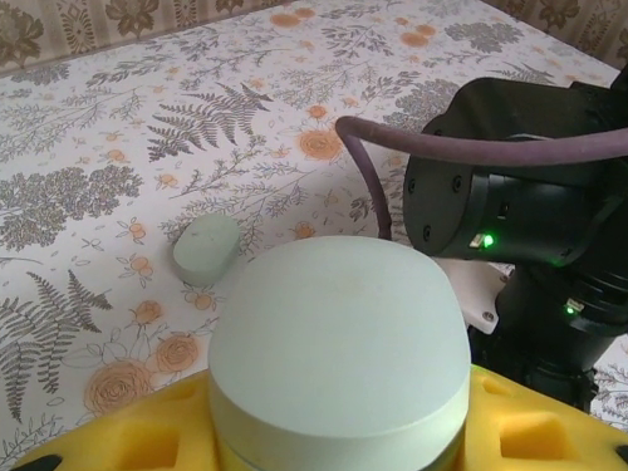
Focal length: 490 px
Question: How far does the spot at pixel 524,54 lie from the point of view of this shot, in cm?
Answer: ~67.8 cm

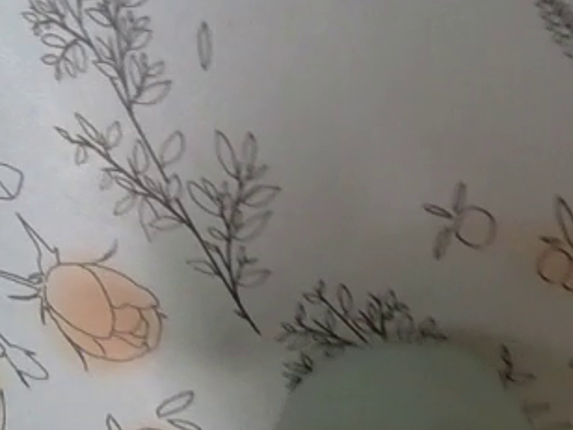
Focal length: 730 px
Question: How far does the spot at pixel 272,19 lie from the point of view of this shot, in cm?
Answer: ~9.5 cm

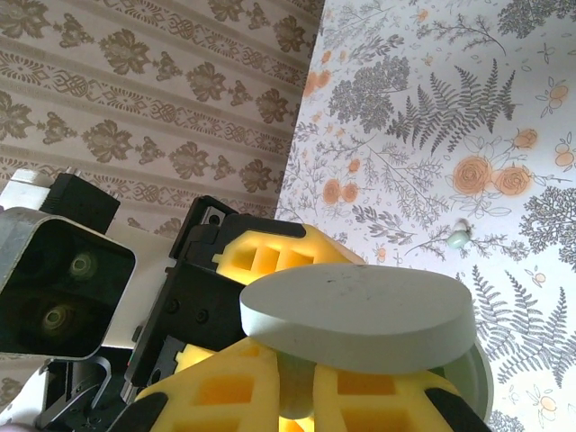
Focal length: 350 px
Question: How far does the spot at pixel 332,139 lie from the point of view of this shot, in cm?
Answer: ~55.6 cm

